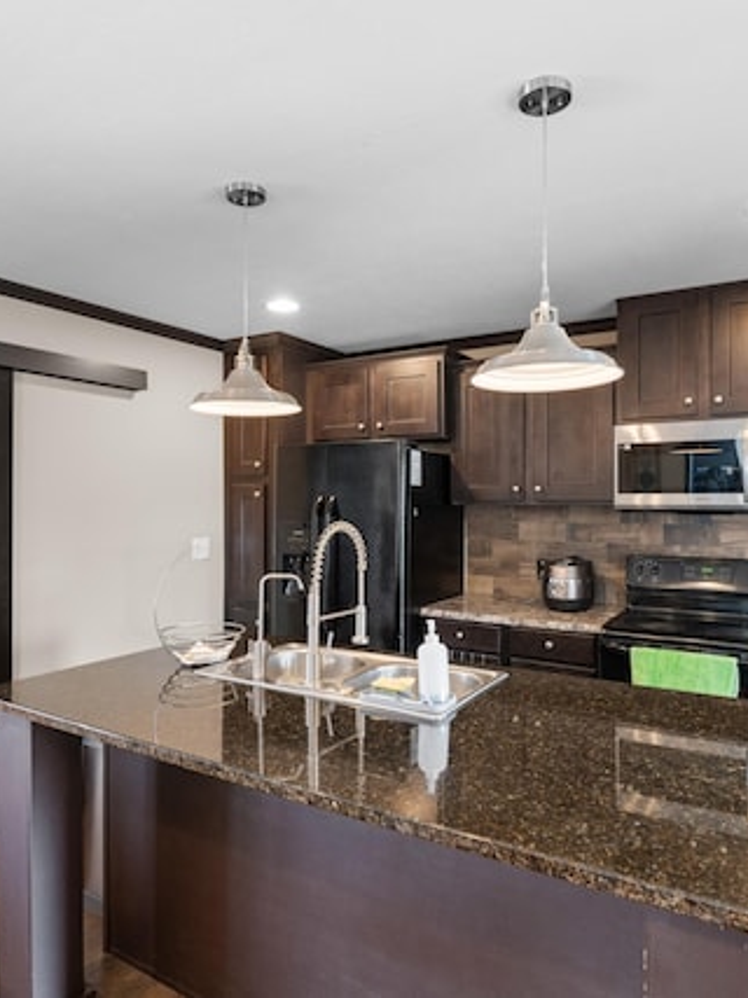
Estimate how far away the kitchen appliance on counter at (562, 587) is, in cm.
352.9
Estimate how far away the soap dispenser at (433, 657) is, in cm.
171.5
